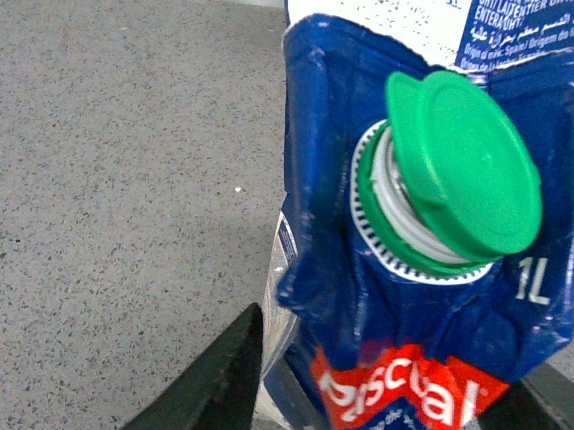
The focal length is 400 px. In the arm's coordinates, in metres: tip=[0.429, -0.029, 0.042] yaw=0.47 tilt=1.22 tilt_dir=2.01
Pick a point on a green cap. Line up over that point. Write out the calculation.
Green cap: at (461, 174)
Spot straight below the gripper: (354, 330)
Gap right in the image ~ 0.007 m
Gap up in the image ~ -0.001 m
Image right, in the arm's axes = (cos(yaw), sin(yaw)) = (cos(0.47), sin(0.47)) = (0.892, 0.453)
Image up, in the arm's axes = (-sin(yaw), cos(yaw)) = (-0.453, 0.892)
Move = gap right * image right + gap up * image up = 0.007 * (0.892, 0.453) + (-0.001) * (-0.453, 0.892) = (0.007, 0.002) m
New position = tip + move = (0.429, -0.029) + (0.007, 0.002) = (0.436, -0.027) m
Length of the move = sqrt(0.007**2 + 0.002**2) = 0.007 m
Lined up before the move (within 0.02 m)? 0.007 < 0.02, so yes
